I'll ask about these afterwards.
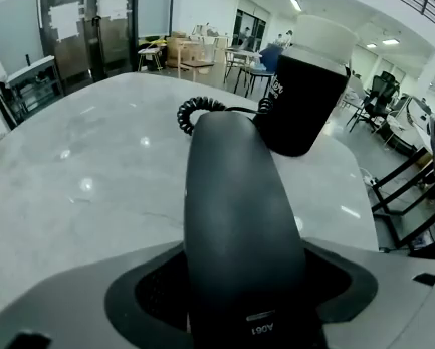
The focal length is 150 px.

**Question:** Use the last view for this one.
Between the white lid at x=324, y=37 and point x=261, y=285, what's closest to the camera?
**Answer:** point x=261, y=285

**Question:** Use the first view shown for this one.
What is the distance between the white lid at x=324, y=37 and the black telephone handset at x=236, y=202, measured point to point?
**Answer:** ~7.2 inches

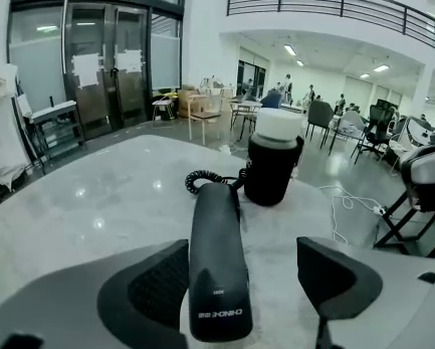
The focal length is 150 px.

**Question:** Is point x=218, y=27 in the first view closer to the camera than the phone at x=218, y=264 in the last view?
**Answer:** no

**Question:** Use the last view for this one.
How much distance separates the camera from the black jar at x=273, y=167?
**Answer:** ~8.9 inches

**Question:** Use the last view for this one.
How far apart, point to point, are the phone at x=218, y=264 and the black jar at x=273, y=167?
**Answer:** ~6.4 inches

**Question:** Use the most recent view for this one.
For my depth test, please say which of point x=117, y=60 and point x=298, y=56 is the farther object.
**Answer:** point x=298, y=56

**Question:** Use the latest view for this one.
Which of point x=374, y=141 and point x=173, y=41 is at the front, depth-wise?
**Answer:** point x=374, y=141

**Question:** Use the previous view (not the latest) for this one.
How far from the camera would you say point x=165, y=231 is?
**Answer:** ~4.5 inches

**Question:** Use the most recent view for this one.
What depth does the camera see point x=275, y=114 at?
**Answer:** ~8.1 inches

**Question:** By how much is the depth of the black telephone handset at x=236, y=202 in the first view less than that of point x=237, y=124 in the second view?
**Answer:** 115.2 inches

